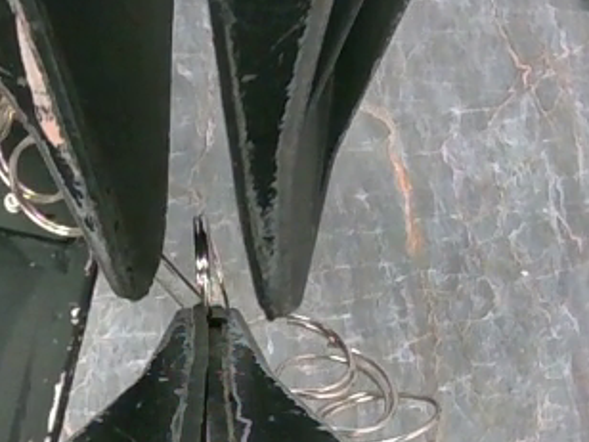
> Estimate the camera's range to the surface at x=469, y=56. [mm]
Its depth is about 500 mm.
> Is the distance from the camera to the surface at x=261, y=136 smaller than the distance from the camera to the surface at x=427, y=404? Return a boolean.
True
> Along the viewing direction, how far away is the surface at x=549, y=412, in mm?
Estimated at 454 mm.
